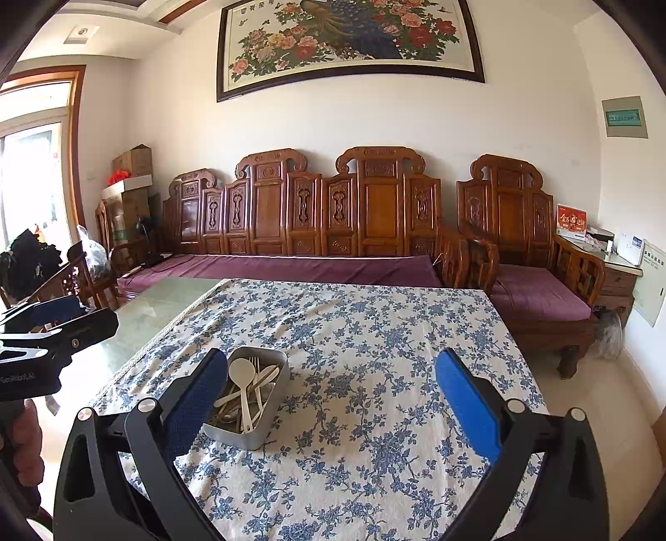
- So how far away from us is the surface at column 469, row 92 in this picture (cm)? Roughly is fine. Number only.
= 108
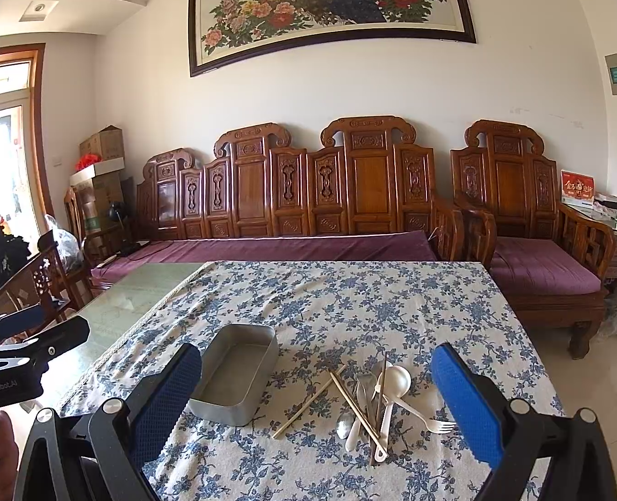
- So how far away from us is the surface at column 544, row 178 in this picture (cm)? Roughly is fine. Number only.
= 115
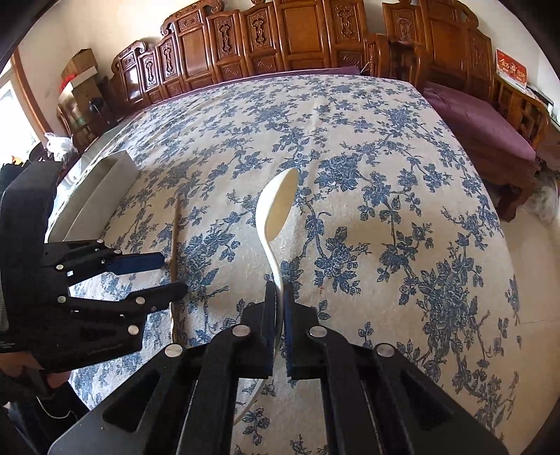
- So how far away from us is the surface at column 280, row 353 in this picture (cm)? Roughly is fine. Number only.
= 13
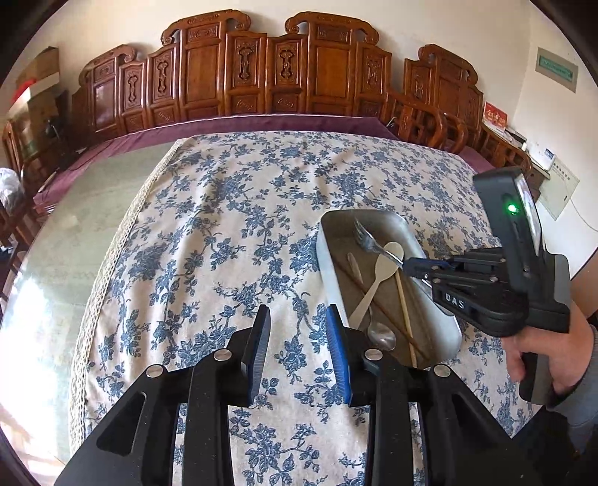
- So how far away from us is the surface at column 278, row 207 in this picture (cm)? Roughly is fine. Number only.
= 37
